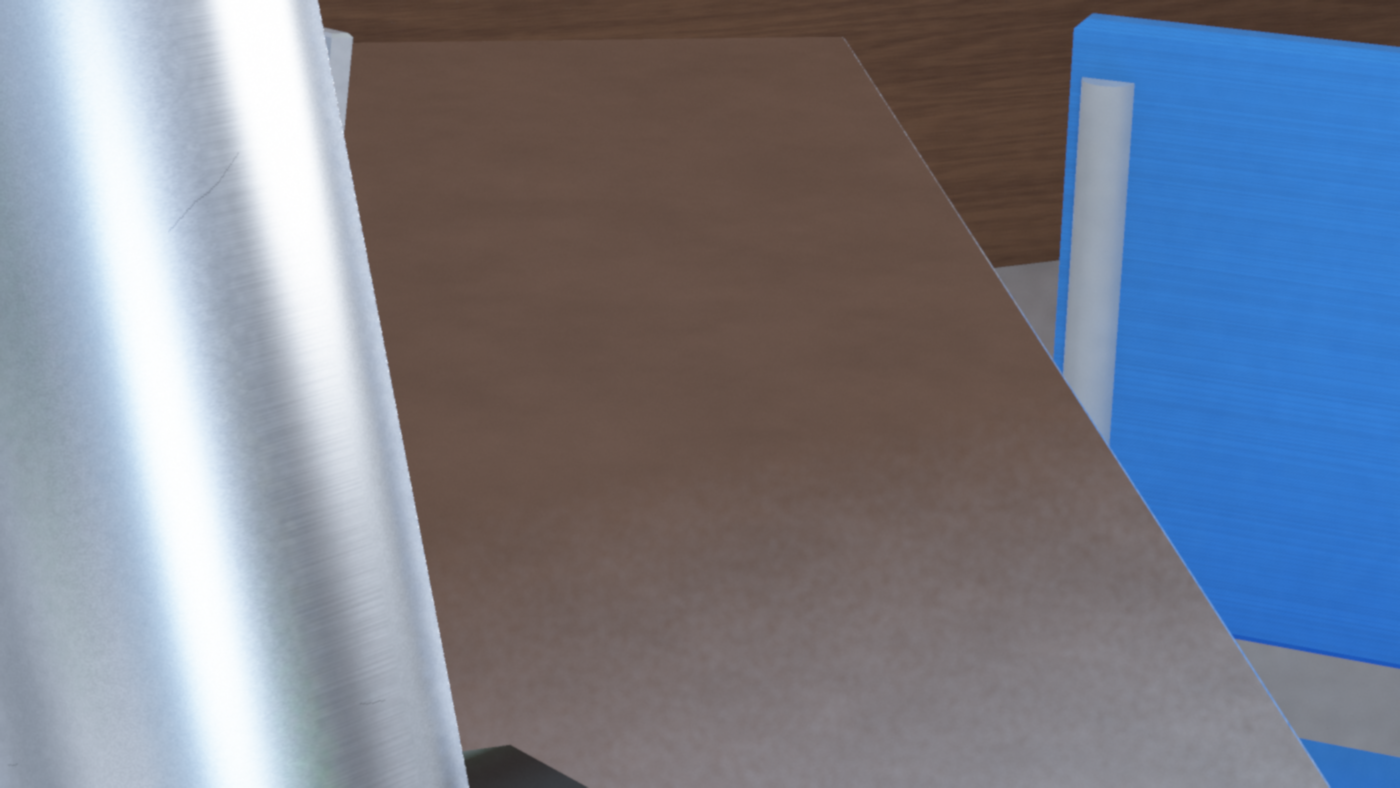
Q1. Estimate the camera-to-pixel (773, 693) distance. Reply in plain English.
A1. That's 93.7 cm.

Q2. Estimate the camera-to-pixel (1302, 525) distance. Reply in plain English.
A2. Approximately 160.1 cm.

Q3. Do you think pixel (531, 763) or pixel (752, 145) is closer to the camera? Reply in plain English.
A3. That's pixel (531, 763).

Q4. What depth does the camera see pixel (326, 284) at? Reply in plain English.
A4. Approximately 45.7 cm.

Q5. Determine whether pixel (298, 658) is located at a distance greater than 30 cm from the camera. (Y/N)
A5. Y.

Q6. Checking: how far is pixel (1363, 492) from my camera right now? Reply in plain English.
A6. Estimated at 158.2 cm.

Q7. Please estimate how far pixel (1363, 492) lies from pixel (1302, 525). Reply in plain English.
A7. My estimate is 3.9 cm.

